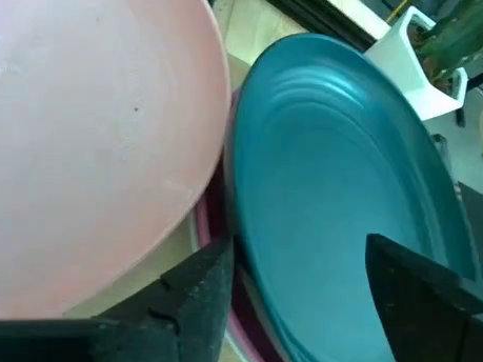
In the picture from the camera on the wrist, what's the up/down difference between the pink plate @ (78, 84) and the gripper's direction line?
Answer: Up: 4.7 centimeters.
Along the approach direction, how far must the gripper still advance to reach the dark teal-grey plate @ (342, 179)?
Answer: 9.6 centimeters.
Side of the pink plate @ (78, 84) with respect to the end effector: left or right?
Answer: Left.
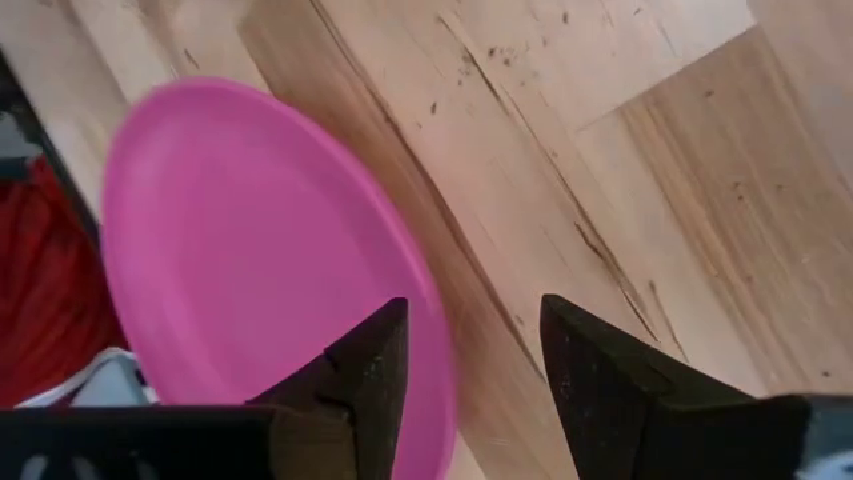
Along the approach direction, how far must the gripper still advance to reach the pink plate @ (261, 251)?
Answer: 7.7 centimeters.
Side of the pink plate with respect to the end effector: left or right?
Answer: Left.
